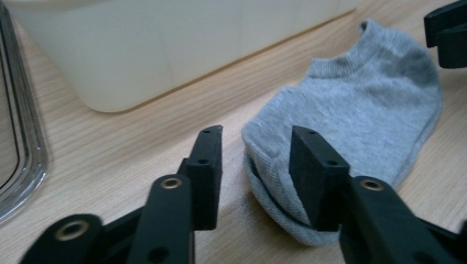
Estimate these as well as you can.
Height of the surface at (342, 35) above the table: 0.0 centimetres
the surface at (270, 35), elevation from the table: 1.6 centimetres
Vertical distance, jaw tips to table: 2.9 centimetres
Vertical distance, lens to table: 11.7 centimetres
